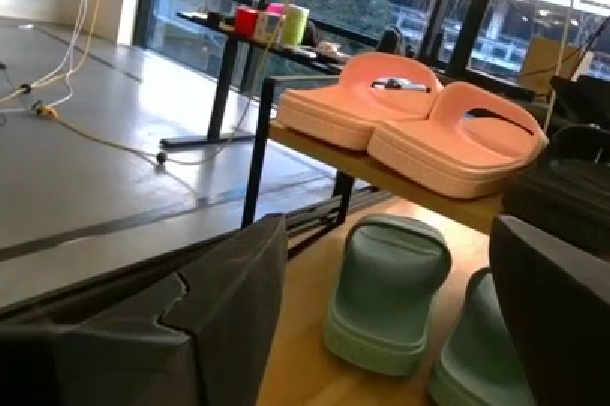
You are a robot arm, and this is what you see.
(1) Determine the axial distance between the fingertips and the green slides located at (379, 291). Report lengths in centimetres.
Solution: 24.8 cm
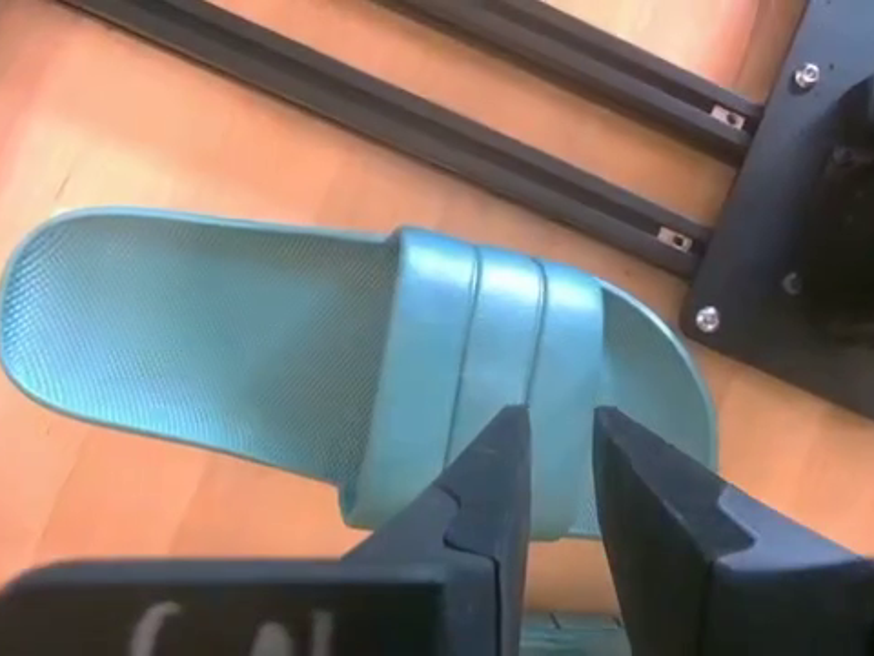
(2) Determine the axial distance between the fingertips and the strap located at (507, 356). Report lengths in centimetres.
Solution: 8.2 cm
